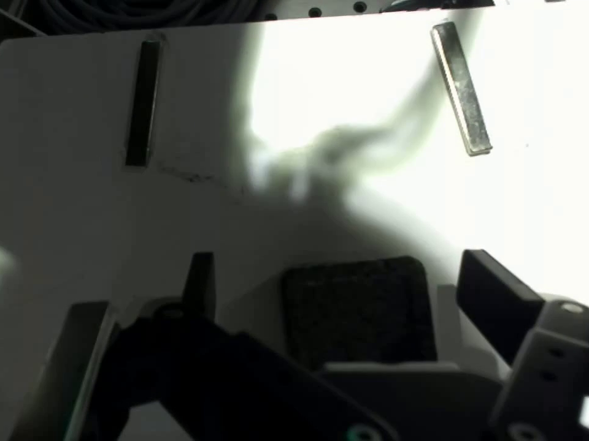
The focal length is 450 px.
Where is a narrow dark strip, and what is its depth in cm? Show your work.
Position in the image: (143, 105)
Edge pixels: (136, 166), (150, 40)
Size in pixels = sqrt((150 - 136)^2 + (166 - 40)^2) = 127 px
Physical size: about 6.0 cm
Distance = focal length * physical size / size in pixels = 450 * 6.0 / 127 = 21.3 cm
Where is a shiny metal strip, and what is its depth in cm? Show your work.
Position in the image: (461, 89)
Edge pixels: (440, 23), (480, 154)
Size in pixels = sqrt((480 - 440)^2 + (154 - 23)^2) = 137 px
Physical size: about 6.2 cm
Distance = focal length * physical size / size in pixels = 450 * 6.2 / 137 = 20.4 cm
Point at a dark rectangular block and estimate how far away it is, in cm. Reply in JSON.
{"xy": [357, 305], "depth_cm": 16.6}
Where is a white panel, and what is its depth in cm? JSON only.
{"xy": [63, 232], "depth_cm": 19.6}
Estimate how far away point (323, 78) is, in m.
0.20
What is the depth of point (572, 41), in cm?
19.4
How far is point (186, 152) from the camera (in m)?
0.20
